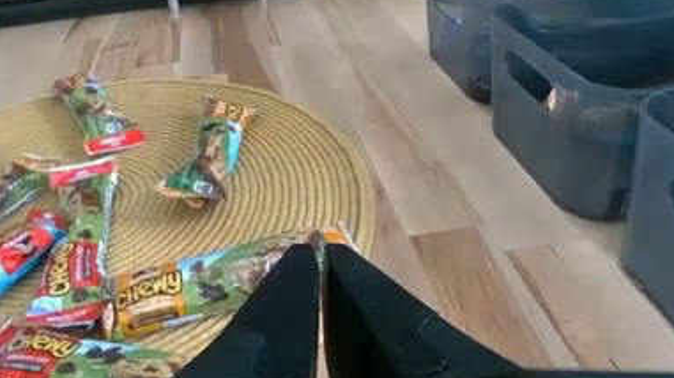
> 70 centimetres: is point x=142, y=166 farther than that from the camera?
no
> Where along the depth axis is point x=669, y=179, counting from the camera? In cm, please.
Its depth is about 25.0 centimetres.
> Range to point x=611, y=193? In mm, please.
Looks like 312 millimetres.
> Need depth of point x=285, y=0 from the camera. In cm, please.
Somewhere near 66.8 centimetres.
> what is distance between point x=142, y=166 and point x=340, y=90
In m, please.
Estimated: 0.173 metres.
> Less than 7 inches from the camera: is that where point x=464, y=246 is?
no
